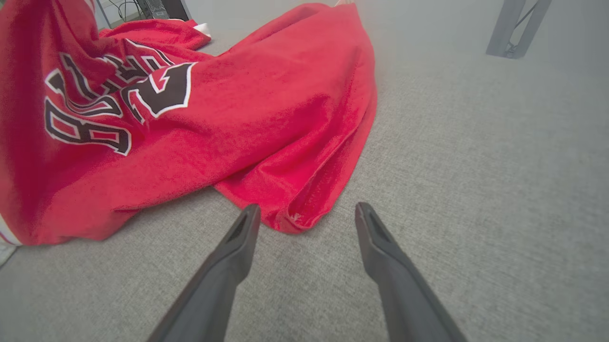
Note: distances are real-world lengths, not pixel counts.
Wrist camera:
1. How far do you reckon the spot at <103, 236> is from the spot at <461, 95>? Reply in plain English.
Estimated: 278 mm.
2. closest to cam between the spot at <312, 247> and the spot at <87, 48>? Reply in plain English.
The closer one is the spot at <312, 247>.
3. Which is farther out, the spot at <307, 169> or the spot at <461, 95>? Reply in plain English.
The spot at <461, 95> is more distant.
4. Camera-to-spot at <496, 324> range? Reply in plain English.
That's 89 mm.
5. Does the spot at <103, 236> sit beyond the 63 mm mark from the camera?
yes
